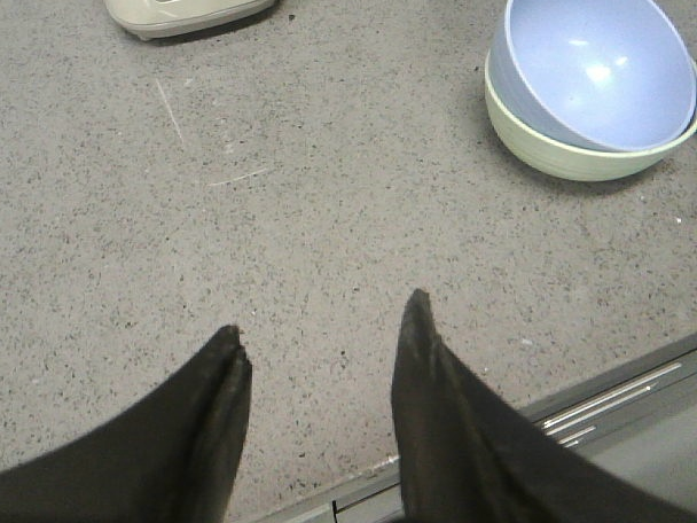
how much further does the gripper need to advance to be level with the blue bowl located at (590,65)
That'd be 0.313 metres.
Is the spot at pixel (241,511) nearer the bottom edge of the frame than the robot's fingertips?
Yes.
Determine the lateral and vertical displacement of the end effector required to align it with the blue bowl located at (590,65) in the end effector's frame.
The offset is 0.185 metres right and 0.048 metres up.
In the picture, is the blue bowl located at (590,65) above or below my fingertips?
In the picture, the blue bowl located at (590,65) is above the fingertips.
